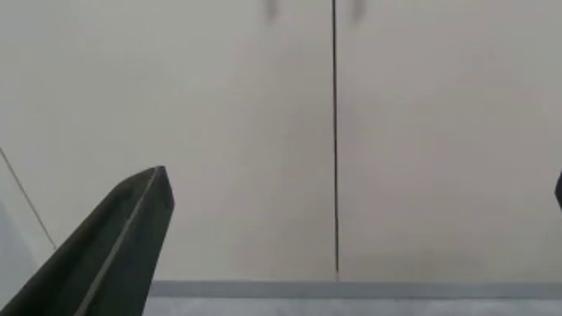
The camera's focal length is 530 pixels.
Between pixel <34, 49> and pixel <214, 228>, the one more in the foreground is pixel <34, 49>.
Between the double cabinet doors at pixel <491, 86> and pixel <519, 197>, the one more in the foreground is the double cabinet doors at pixel <491, 86>.
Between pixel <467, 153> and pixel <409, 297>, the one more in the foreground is pixel <467, 153>.
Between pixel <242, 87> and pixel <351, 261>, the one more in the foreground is pixel <242, 87>.
